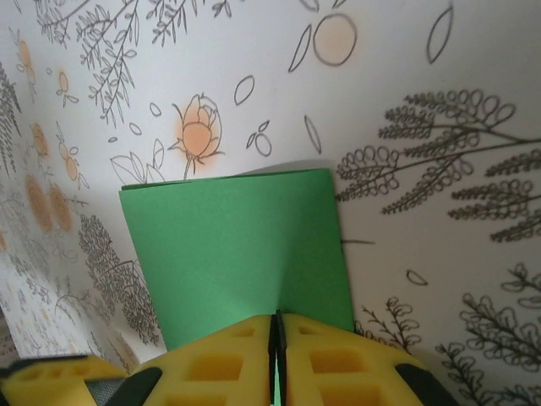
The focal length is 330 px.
Give the end-effector-frame move to the sheet at (229, 245), all three parts. Answer in cm. No need to be exact. 1 cm to the left, then 2 cm up, then 1 cm forward.
